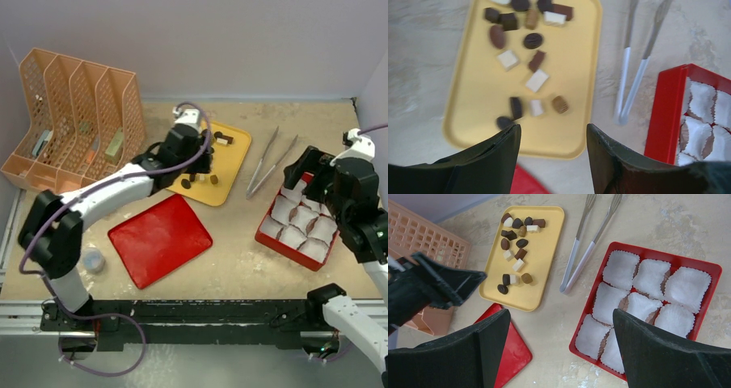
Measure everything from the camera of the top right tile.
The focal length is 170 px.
the tray located at column 485, row 105 z distance from camera	269 millimeters
the tray located at column 485, row 105 L/R	left
